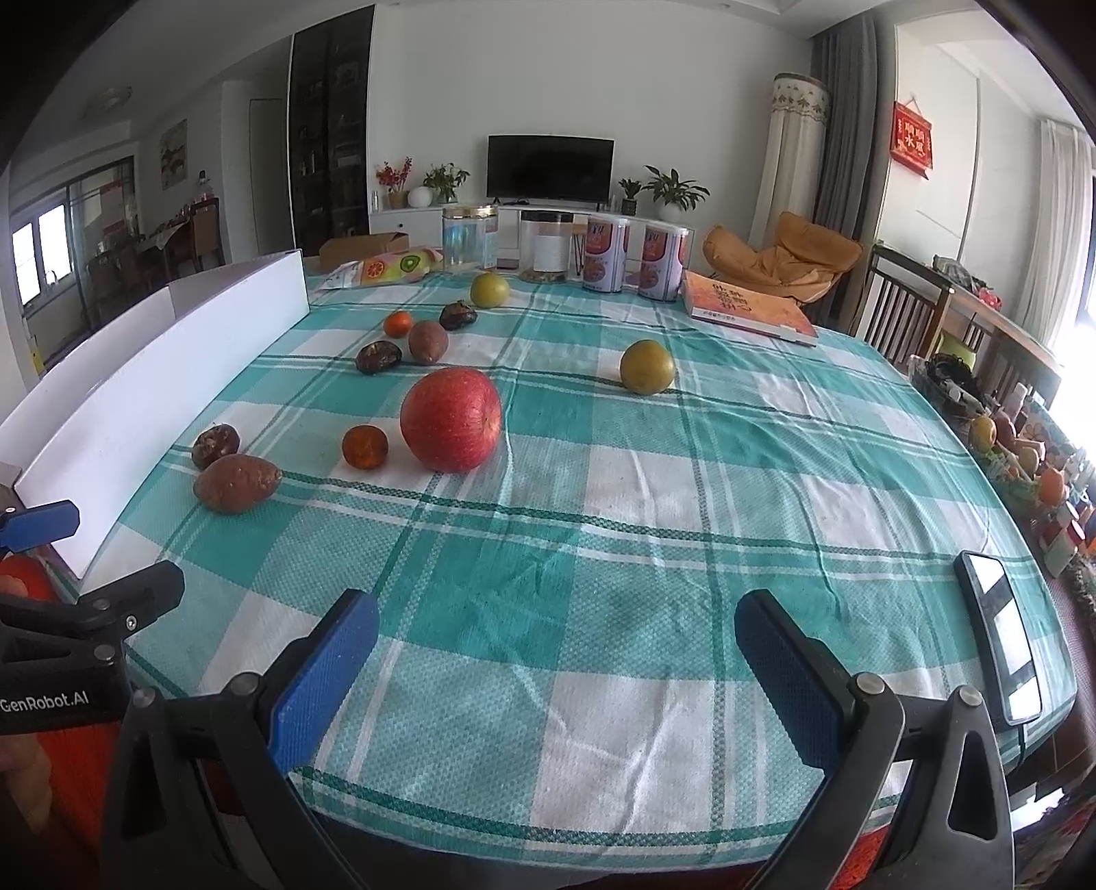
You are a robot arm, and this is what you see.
To shrink the gap between the orange book and the red apple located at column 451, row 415, which way in the picture should the orange book be slid, left or right?
Left

Using a depth slice that isolates whichever of the red apple and the orange book is nearer, would the slice exclude the orange book?
Yes

To close the gap between the orange book and the red apple by moving only the red apple, which way should the arm slide it in the image, right or left?
Right

